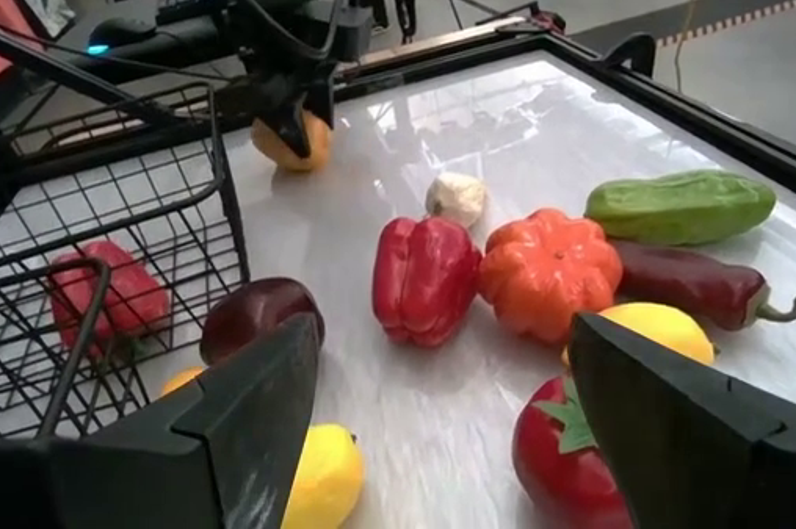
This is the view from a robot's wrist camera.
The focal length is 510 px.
Which way in the image should the small red tomato at (566,479) be dragged so it ends up nearer the red pepper at (426,249), left or right? Answer in JSON.
Answer: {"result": "left"}
If a cursor moved straight across the picture from right to left, would it pass the yellow lemon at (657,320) before the red pepper at (426,249)? Answer in JSON.
Answer: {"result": "yes"}
Applying a synthetic depth-of-field filter focused right near the lens, which would lose less detail, the small red tomato at (566,479) or the red pepper at (426,249)? Answer in JSON.
Answer: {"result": "the small red tomato"}
If you stood where the camera is, facing the same way, which way, right or left, would you turn your head to look straight at the yellow lemon? Answer in JSON.
Answer: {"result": "right"}
